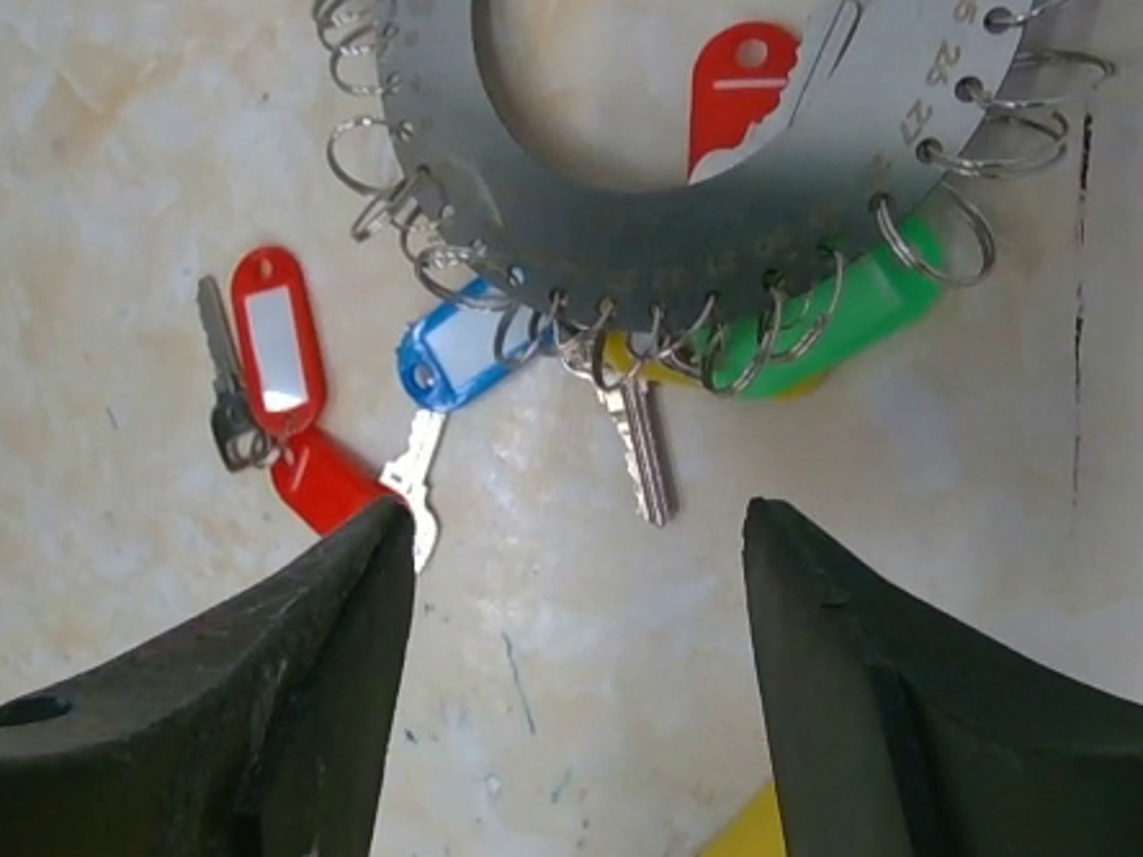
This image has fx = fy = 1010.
If the camera pans steadily, which direction, right or left, makes the key near (235, 433) drop out of view soonest? right
Of right or left, which half of the picture contains the key near (235, 433)? left
